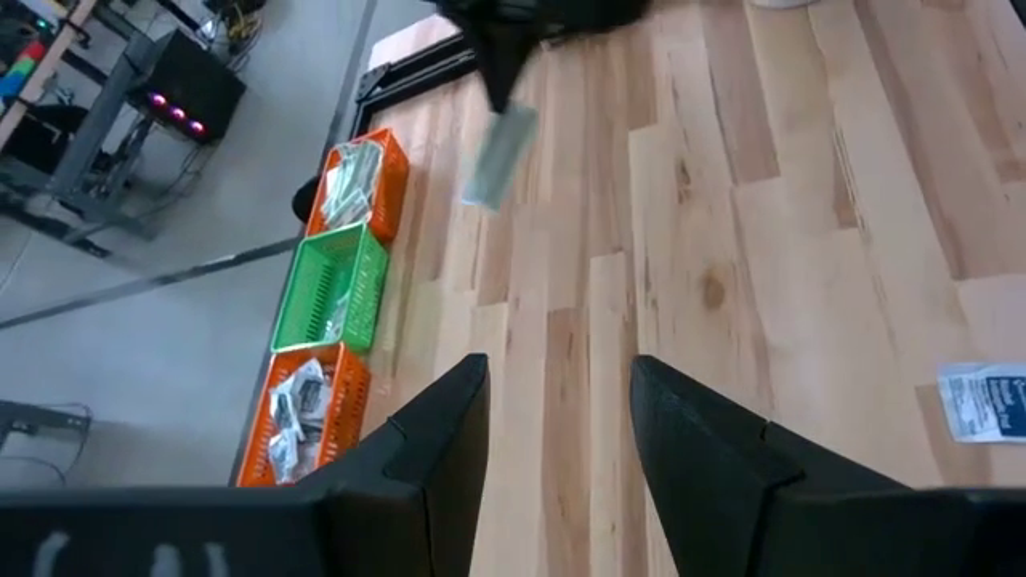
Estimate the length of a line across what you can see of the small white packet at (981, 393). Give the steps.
Physical size: about 4.8 cm
Opposite edges: (981, 364), (981, 441)
Size in pixels = 441 - 364 = 77 px
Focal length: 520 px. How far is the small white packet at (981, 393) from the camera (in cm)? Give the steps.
Depth = focal length * physical size / size in pixels = 520 * 4.8 / 77 = 32.4 cm
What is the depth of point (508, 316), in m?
0.52
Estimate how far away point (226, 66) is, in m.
3.48
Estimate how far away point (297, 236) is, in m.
2.34
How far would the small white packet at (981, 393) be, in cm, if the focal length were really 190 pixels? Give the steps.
Depth = focal length * physical size / size in pixels = 190 * 4.8 / 77 = 11.8 cm
